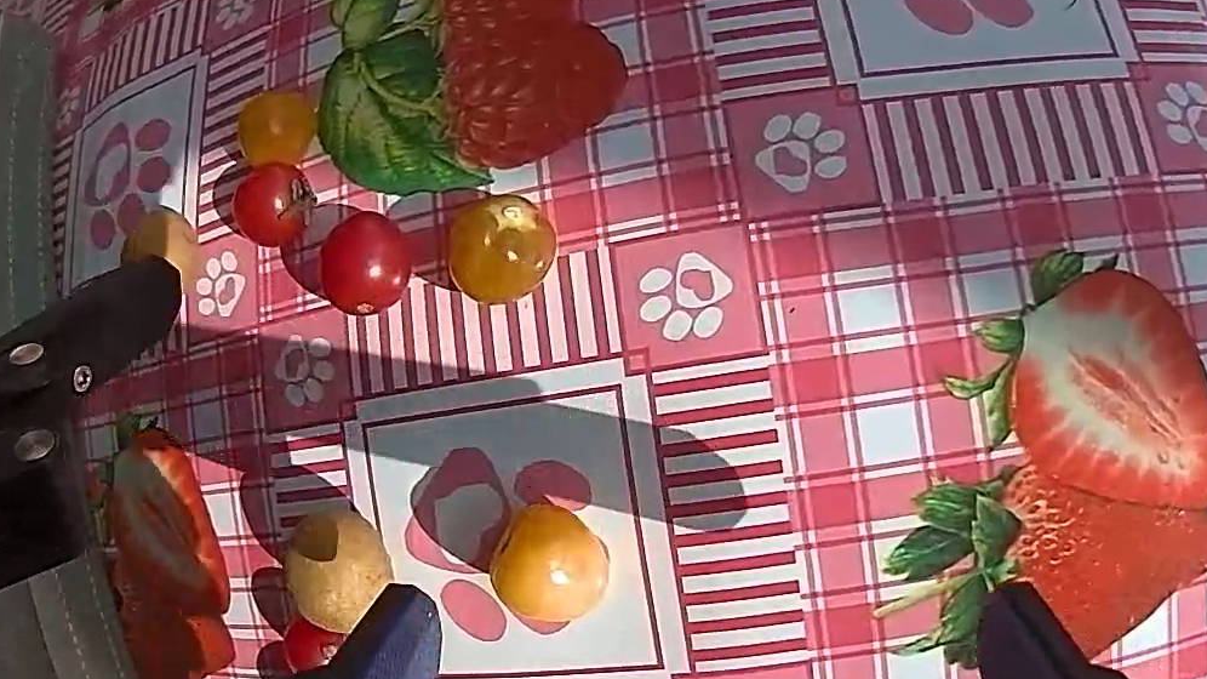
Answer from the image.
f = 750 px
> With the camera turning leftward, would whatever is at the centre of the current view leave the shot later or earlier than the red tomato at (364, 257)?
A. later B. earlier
B.
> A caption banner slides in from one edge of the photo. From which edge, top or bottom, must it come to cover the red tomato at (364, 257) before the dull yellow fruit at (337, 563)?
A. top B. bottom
A.
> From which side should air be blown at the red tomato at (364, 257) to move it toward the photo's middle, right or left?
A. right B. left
B.
